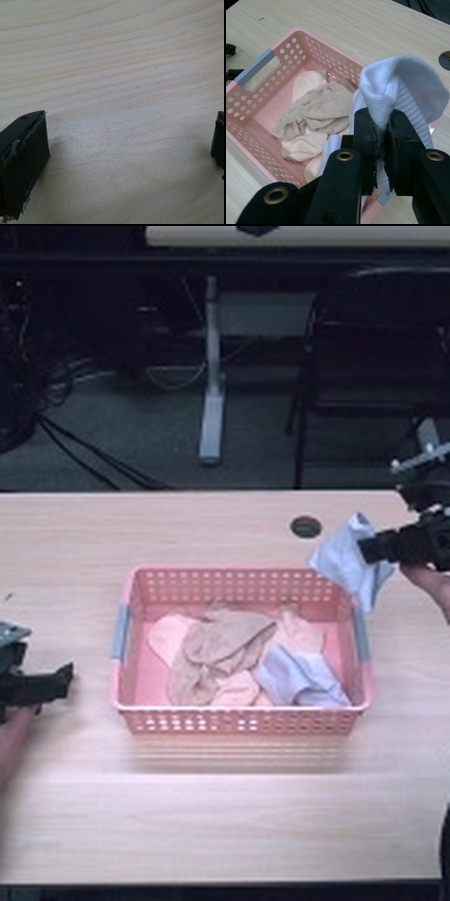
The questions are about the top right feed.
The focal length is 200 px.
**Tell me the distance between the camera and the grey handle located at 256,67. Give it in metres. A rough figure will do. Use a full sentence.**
The grey handle located at 256,67 lies at roughly 0.36 metres from the camera.

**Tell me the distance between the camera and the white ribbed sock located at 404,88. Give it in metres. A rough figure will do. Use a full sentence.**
The white ribbed sock located at 404,88 lies at roughly 0.12 metres from the camera.

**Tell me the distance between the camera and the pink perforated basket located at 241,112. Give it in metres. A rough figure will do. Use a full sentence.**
The pink perforated basket located at 241,112 lies at roughly 0.38 metres from the camera.

